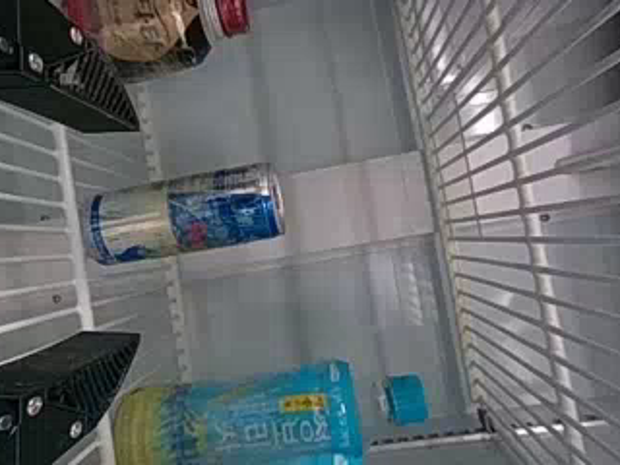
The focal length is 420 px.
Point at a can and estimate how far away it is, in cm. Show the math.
Location: (186, 216)
Opposite edges: (177, 176), (189, 250)
Size in pixels = √((189 − 177)² + (250 − 176)²) = 75 px
Physical size ≈ 5.1 cm
Depth = focal length × physical size ÷ size in pixels = 420 × 5.1 ÷ 75 = 28.6 cm
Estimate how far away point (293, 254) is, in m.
0.43
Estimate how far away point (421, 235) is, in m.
0.42
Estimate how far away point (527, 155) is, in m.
0.40
